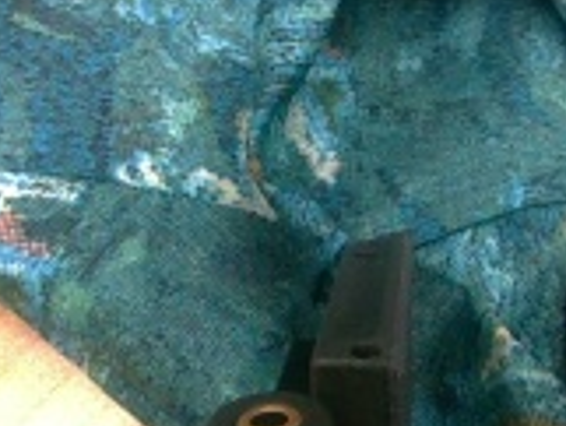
Please report the distance between the lens and the surface at (451, 318).
9.1 cm
Tell me how far into the scene the surface at (61, 117) sits, measured from the camera.
11.1 cm
Tell me the depth offset from the surface at (423, 346) to the surface at (441, 82).
2.2 cm
What's the z-distance of the surface at (465, 33) from the camera?
11.8 cm
So how far away from us is the surface at (65, 378) in this picture?
11.2 cm
Tell me the distance from the viewpoint to the surface at (427, 142).
10.5 cm
